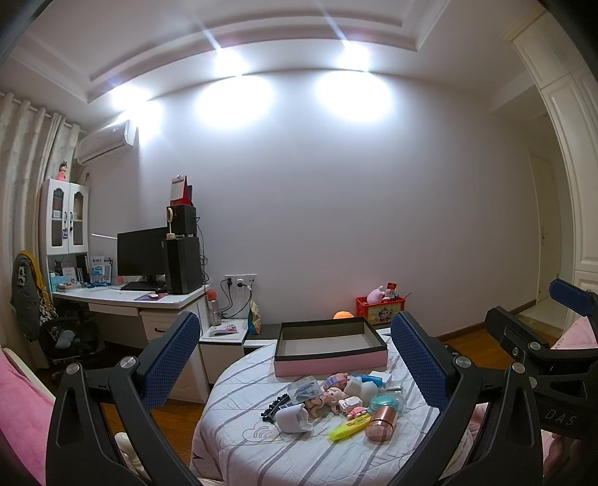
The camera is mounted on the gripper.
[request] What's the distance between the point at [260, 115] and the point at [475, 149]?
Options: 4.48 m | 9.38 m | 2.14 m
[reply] 2.14 m
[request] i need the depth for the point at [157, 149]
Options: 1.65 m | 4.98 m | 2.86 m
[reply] 1.65 m
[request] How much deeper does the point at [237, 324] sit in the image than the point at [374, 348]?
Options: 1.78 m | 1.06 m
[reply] 1.06 m
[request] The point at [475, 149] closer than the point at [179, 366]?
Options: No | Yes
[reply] No
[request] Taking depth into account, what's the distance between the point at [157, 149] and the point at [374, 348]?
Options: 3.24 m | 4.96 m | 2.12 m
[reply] 2.12 m
